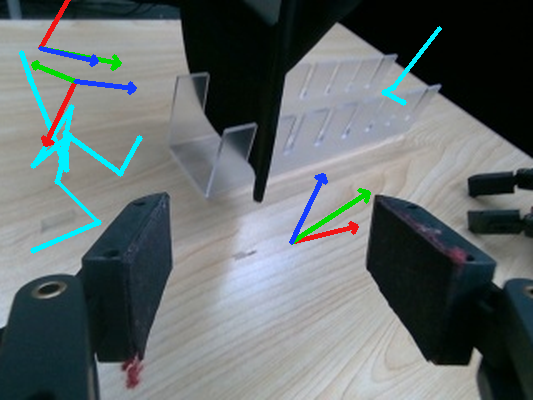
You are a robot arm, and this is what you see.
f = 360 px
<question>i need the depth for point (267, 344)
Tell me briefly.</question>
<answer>Maybe 0.219 m.</answer>
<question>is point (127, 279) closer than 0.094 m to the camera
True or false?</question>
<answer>true</answer>
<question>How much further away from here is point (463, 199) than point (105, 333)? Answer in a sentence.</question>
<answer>That's about 0.330 m.</answer>
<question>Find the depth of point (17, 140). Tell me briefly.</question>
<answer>0.257 m.</answer>
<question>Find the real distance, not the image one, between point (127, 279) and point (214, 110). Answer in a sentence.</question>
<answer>I get 0.238 m.</answer>
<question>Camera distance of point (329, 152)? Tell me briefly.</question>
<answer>Estimated at 0.358 m.</answer>
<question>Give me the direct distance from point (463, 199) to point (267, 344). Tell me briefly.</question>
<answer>About 0.289 m, straight-line.</answer>
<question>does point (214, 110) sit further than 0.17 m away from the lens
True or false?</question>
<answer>true</answer>
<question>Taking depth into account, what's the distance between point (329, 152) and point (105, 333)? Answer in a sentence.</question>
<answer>It comes to 0.311 m.</answer>
